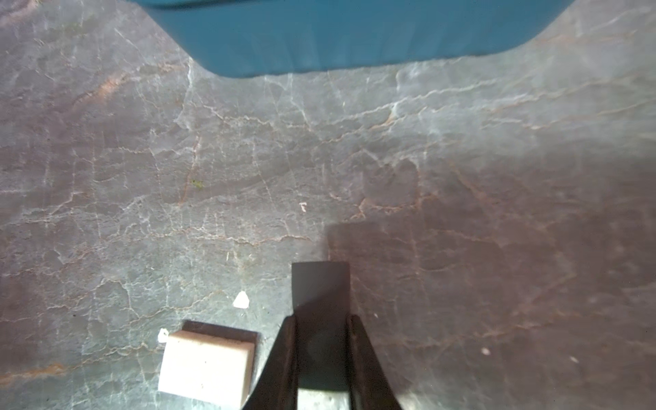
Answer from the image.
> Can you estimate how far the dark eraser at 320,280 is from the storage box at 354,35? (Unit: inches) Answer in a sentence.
As the crow flies, the storage box at 354,35 to the dark eraser at 320,280 is 4.2 inches.
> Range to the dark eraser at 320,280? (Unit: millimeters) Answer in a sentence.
The camera is separated from the dark eraser at 320,280 by 94 millimeters.
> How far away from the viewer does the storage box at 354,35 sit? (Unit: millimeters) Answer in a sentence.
The storage box at 354,35 sits 110 millimeters from the camera.
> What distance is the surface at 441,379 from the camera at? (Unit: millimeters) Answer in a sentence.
The depth of the surface at 441,379 is 112 millimeters.
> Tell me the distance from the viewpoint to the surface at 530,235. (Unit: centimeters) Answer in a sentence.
The surface at 530,235 is at a depth of 11.8 centimeters.
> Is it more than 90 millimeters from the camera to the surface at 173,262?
Yep.
